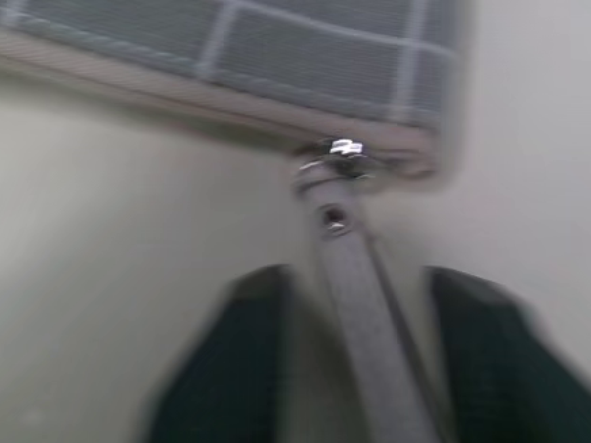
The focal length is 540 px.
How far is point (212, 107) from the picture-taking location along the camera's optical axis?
0.112 meters

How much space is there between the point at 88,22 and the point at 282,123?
46 millimetres

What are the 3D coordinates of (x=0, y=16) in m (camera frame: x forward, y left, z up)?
(0.109, 0.060, 0.041)

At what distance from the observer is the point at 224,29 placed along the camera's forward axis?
0.117 meters

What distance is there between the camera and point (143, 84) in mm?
112

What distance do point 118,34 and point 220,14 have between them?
0.022 m

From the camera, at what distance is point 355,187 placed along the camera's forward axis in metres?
0.105

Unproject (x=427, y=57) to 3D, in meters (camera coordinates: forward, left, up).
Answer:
(0.123, -0.030, 0.038)

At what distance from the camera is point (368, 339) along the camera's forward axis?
8.5 centimetres

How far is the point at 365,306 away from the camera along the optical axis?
87mm

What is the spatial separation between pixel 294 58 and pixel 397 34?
2.7 cm

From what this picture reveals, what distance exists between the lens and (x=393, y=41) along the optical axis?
4.85 inches

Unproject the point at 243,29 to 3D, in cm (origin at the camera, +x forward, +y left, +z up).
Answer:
(11.7, 1.1, 4.2)

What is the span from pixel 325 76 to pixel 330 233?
3.7cm

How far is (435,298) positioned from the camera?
8.3cm

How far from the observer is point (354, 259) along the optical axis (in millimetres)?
92

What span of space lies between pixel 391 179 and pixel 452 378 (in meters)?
0.050
